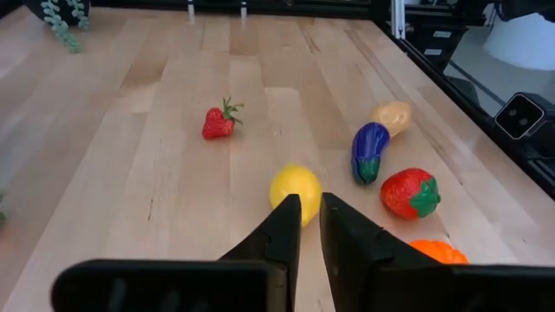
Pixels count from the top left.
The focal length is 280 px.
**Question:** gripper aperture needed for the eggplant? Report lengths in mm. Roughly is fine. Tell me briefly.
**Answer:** I'd say 29 millimeters.

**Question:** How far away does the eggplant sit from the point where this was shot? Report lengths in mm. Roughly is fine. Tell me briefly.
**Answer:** 280 millimeters.

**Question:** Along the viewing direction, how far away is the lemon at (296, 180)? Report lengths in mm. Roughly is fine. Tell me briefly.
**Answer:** Approximately 219 millimeters.

